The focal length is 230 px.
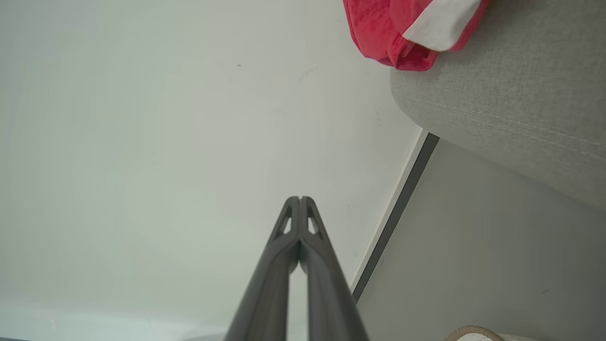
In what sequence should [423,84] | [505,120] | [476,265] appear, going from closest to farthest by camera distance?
1. [505,120]
2. [423,84]
3. [476,265]

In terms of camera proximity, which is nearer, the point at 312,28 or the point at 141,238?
the point at 312,28

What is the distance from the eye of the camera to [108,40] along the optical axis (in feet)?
1.64

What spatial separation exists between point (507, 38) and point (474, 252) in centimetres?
51.0

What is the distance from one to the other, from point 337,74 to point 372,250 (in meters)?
0.60

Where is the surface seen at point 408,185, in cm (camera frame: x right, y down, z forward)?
(34.5, -1.4, 73.4)

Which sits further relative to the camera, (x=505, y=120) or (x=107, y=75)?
(x=107, y=75)

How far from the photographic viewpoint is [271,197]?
2.369 ft

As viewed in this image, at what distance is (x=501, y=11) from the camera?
16.1 cm

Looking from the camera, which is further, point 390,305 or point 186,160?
point 390,305

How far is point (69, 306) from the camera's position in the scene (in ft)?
2.83

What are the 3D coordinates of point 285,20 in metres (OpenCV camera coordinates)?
(-0.037, -0.389, 0.516)

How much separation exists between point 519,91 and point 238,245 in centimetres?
78.3

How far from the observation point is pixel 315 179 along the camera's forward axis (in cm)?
70.5

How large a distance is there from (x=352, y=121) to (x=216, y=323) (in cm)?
97.0

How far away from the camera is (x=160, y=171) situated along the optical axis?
0.66 metres

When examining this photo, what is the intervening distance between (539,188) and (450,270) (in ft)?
0.91

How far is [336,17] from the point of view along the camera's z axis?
521 millimetres

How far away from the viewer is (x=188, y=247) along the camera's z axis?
782mm

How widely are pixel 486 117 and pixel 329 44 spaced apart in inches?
18.12

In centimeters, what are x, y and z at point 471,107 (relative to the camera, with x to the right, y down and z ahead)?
(16.0, -7.8, 21.0)

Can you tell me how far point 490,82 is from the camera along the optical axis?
7.16 inches

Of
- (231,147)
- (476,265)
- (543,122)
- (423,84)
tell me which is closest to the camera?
(543,122)
